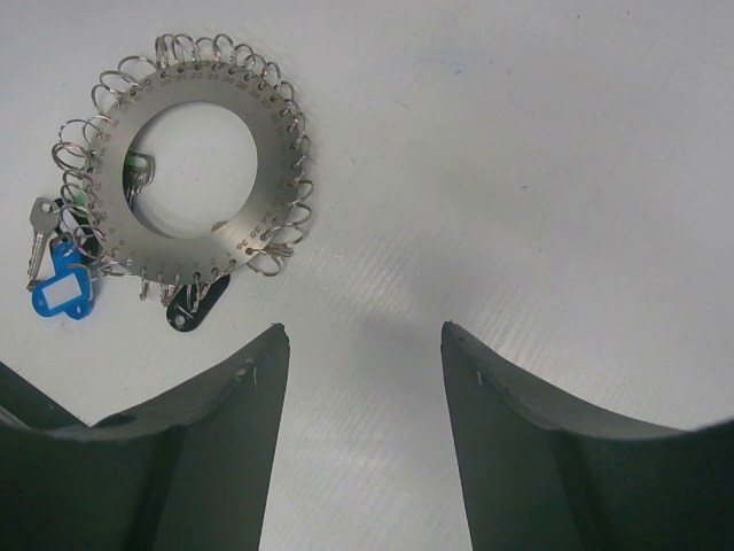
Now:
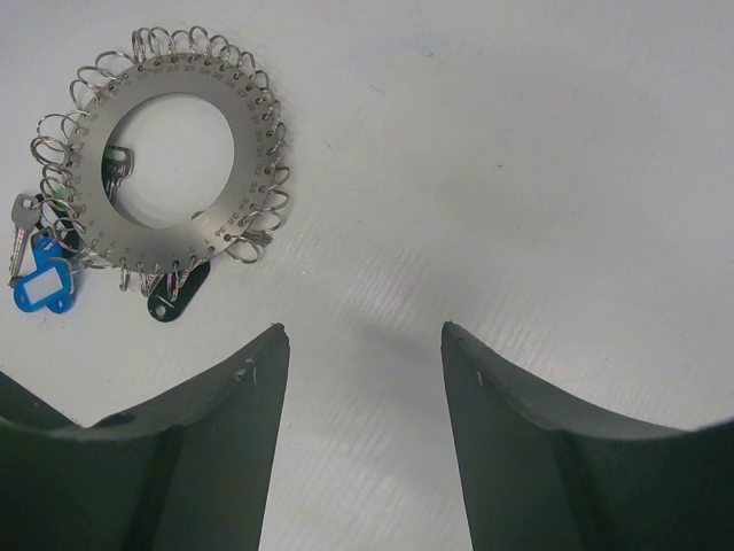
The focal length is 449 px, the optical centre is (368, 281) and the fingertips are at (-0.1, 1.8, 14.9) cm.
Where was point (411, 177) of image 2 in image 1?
[434, 194]
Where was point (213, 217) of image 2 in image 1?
[235, 230]
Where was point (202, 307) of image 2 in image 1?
[221, 318]
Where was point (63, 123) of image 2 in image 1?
[85, 128]
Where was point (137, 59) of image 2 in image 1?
[159, 65]
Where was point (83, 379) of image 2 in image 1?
[99, 385]
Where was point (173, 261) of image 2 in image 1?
[194, 272]
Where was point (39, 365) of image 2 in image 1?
[56, 369]
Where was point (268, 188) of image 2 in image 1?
[291, 202]
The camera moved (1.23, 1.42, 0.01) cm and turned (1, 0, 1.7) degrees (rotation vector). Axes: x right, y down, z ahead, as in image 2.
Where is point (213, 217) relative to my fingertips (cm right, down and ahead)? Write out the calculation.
Same point in image 1: (235, 230)
Lens distortion: small
Without the rotation = (235, 230) rotated by (-1, 0, -1.7) degrees = (234, 242)
Disparity in y = 242 - 217 = 25 px
Pixels from centre = 242 - 281 = -39 px
Depth = (focal length × move down - pixels from centre × move ahead) / disparity = (449 × 1.42 - (-39) × 0.01) / 25 = (637.58 - (-0.39)) / 25 = 637.97 / 25 = 25.5 cm
Right of the camera = (x - centre x) × depth / focal length = (213 - 368) × 25.5 / 449 = -8.8 cm
Down from the camera = (y - centre y) × depth / focal length = (217 - 281) × 25.5 / 449 = -3.6 cm
Offset = (right, down, depth) - fingertips = (-8.8, -3.6, 25.5) - (-0.1, 1.8, 14.9) = (-8.7, -5.4, 10.6) cm
Would the fingertips close on that exact spot? no
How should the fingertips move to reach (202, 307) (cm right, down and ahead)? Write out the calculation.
Same point in image 1: (221, 318)
Lens distortion: small
Without the rotation = (221, 318) rotated by (-1, 0, -1.7) degrees = (222, 330)
Disparity in y = 330 - 307 = 23 px
Pixels from centre = 330 - 281 = 49 px
Depth = (focal length × move down - pixels from centre × move ahead) / disparity = (449 × 1.42 - 49 × 0.01) / 23 = (637.58 - 0.49) / 23 = 637.09 / 23 = 27.7 cm
Right of the camera = (x - centre x) × depth / focal length = (202 - 368) × 27.7 / 449 = -10.2 cm
Down from the camera = (y - centre y) × depth / focal length = (307 - 281) × 27.7 / 449 = 1.6 cm
Offset = (right, down, depth) - fingertips = (-10.2, 1.6, 27.7) - (-0.1, 1.8, 14.9) = (-10.1, -0.2, 12.8) cm
Would the fingertips close on that exact spot? no
